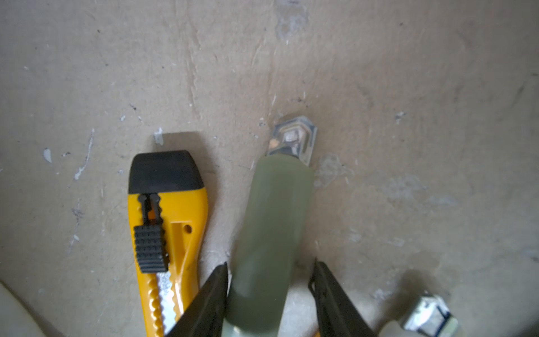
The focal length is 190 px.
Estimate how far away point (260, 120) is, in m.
0.10
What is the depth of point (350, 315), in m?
0.07
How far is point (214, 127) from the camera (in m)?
0.10
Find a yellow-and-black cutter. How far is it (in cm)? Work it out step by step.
Location: (167, 198)
Opposite edges: (133, 246), (201, 241)
Size in pixels = √((201 - 133)² + (246 - 241)²) = 68 px
Real size ≈ 3.2 cm
Depth = focal length × real size / size in pixels = 190 × 3.2 / 68 = 8.9 cm
